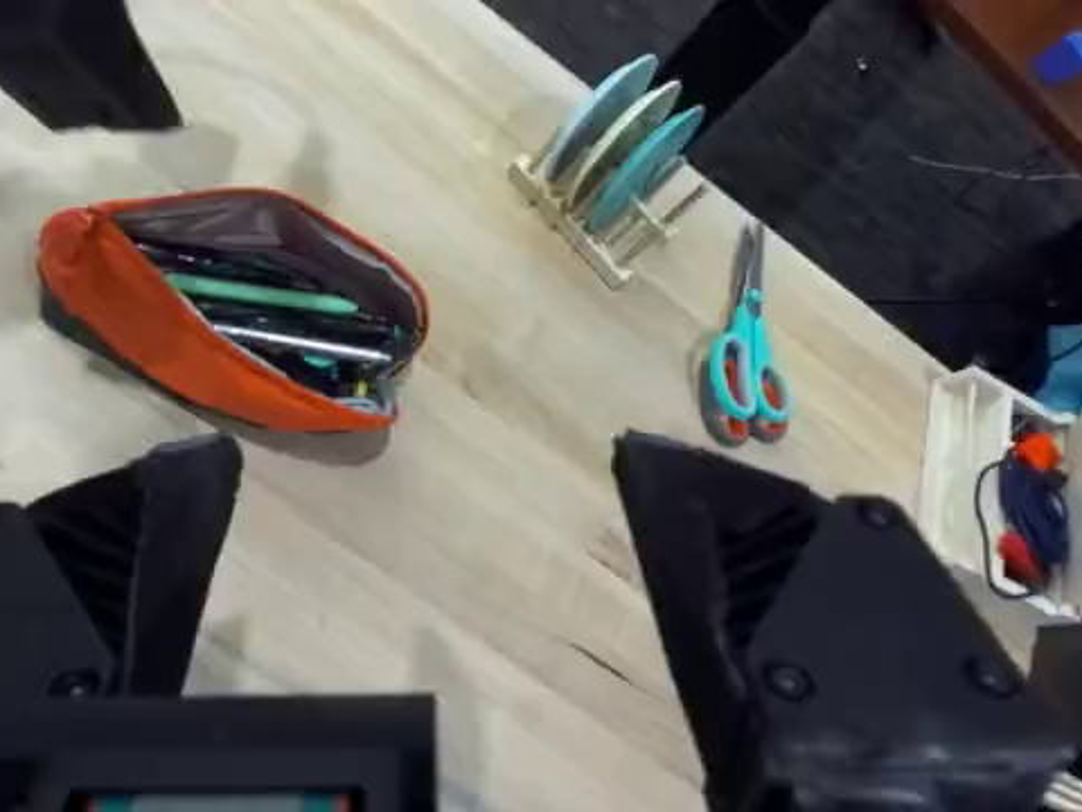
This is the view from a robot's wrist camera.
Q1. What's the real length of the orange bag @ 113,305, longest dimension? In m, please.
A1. 0.217 metres

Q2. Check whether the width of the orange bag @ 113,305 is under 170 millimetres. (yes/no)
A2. yes

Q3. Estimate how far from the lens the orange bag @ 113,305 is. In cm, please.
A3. 45.3 centimetres

